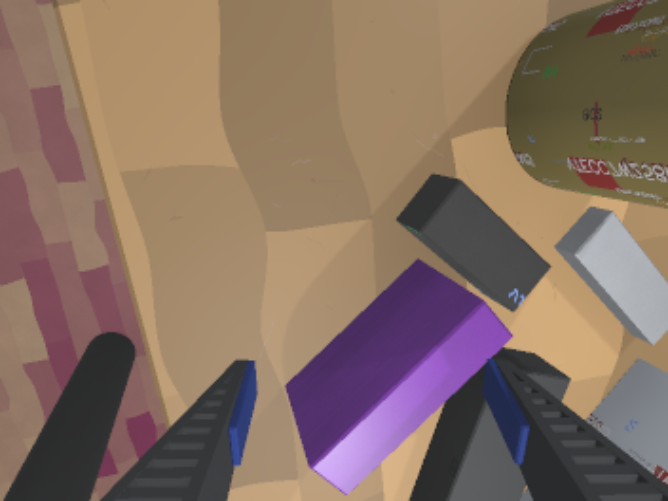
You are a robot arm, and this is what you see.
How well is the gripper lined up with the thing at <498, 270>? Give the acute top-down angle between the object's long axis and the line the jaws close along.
40°
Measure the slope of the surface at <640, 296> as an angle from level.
0°
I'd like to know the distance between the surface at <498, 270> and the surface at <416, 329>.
42 millimeters
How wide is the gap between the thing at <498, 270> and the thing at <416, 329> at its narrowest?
6 millimeters
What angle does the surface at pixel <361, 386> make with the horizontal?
90°
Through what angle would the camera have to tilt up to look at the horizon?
70°
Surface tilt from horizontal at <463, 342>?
0°
